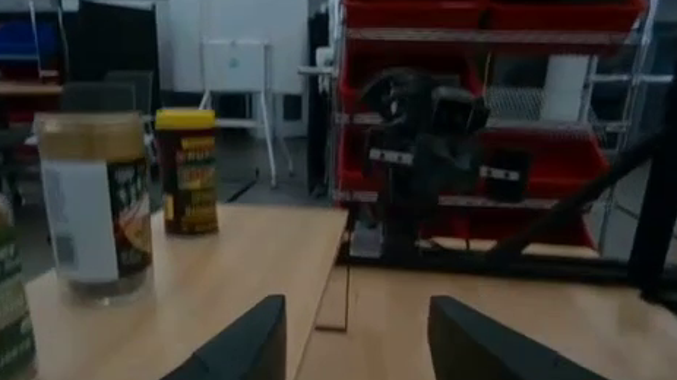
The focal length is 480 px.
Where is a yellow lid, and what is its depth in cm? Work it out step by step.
Position in the image: (173, 117)
Endpoints: (155, 119), (214, 119)
Size in the image = 214 - 155 = 59 px
Physical size ≈ 4.7 cm
Depth = focal length · physical size / size in the image = 480 · 4.7 / 59 = 38.2 cm
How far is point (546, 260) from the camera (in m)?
0.770
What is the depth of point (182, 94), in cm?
521.8
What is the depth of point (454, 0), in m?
1.858
